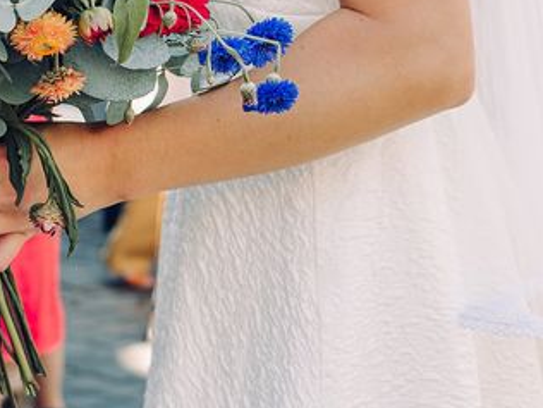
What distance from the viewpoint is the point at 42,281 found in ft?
14.6

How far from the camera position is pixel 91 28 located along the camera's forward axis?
4.58 feet

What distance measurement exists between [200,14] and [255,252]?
340mm

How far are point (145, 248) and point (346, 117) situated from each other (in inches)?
235

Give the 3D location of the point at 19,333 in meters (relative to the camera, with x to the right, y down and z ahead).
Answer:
(-0.30, 0.15, 1.69)

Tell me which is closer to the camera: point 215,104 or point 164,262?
point 215,104

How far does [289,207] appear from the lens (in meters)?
1.62

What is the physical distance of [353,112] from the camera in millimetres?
1449

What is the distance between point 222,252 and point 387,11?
0.39m

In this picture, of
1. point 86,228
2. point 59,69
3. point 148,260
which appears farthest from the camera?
point 86,228

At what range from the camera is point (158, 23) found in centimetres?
141

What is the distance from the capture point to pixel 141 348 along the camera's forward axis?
627 cm

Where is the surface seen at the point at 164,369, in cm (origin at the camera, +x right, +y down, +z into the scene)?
(-13, 20, 173)

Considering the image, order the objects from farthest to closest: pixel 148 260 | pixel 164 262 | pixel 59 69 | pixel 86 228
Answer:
pixel 86 228, pixel 148 260, pixel 164 262, pixel 59 69

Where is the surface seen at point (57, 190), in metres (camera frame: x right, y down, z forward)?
(-0.22, -0.01, 1.46)

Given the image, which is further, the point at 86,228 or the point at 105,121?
the point at 86,228

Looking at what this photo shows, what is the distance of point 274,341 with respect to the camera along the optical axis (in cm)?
162

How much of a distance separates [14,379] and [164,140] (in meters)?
3.46

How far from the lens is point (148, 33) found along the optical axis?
1.42 m

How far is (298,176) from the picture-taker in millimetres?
1611

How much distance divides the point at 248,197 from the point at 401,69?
0.30 m

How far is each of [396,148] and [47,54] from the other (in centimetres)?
45

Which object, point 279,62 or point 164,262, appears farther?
point 164,262
